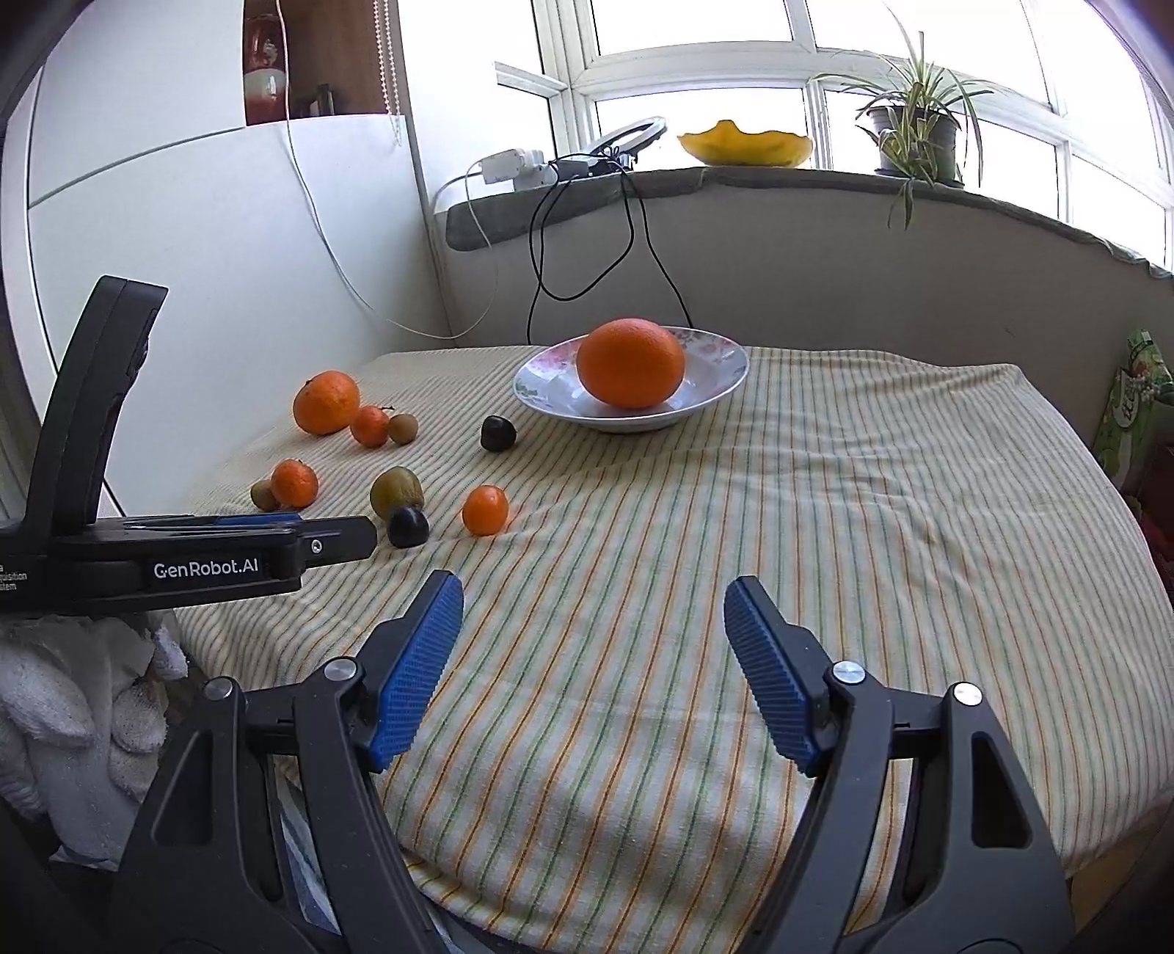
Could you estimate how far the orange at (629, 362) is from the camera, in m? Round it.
Approximately 0.30m
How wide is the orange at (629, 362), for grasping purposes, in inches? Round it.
Approximately 3in
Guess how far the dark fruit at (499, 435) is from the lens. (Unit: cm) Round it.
Approximately 31cm
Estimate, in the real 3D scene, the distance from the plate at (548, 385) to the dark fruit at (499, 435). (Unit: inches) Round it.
Approximately 3in
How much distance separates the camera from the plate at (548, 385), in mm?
Approximately 356mm
